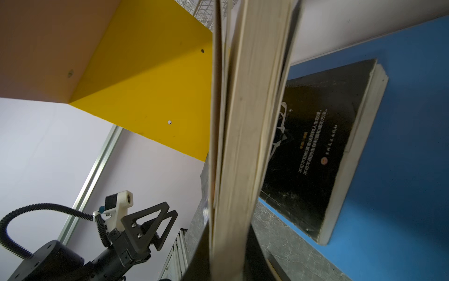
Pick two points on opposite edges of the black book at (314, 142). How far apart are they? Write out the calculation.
True span ≈ 14.3 cm
Opposite edges: (287, 218), (343, 66)
Apparent span = sqrt((343 - 287)^2 + (218 - 66)^2) = 162 px
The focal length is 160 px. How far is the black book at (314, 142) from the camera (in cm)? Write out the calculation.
Depth = focal length * true span / apparent span = 160 * 14.3 / 162 = 14.1 cm
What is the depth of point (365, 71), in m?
0.127
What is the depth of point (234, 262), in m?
0.064
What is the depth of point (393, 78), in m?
0.133
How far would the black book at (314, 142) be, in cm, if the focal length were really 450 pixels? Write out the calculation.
Depth = focal length * true span / apparent span = 450 * 14.3 / 162 = 39.7 cm
